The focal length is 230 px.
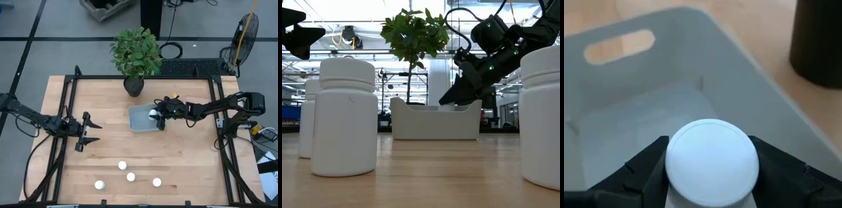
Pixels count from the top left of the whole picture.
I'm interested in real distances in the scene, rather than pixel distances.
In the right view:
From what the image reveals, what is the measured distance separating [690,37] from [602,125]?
0.109m

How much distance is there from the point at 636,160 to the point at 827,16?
0.603 ft

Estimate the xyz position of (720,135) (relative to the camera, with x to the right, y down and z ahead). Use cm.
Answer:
(0.7, 1.2, 9.3)

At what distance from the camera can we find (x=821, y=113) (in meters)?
0.222

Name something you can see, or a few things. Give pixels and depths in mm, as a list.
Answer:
- white pill bottle [711,163]: 87 mm

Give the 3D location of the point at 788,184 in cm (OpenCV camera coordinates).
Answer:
(2.5, 2.4, 6.9)

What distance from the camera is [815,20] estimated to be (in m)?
0.198

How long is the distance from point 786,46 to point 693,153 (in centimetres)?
23.6

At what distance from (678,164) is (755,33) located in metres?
0.249

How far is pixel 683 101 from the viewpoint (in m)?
0.220

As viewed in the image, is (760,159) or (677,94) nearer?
(760,159)

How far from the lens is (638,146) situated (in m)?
0.190

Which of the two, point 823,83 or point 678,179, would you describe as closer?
point 678,179

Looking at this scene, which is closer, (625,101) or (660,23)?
(660,23)

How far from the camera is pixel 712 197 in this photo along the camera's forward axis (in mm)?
81

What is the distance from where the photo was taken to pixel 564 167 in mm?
150

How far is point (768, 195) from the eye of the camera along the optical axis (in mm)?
82

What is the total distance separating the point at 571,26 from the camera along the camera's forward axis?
0.983ft
